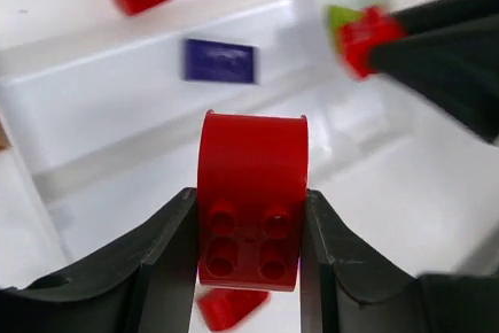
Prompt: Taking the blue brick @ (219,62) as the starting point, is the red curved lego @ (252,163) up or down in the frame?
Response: Down

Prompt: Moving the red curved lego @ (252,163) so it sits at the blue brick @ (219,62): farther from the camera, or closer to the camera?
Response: Farther

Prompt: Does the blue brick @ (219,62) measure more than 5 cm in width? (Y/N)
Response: N

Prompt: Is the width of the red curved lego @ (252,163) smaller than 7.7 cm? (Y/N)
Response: Y

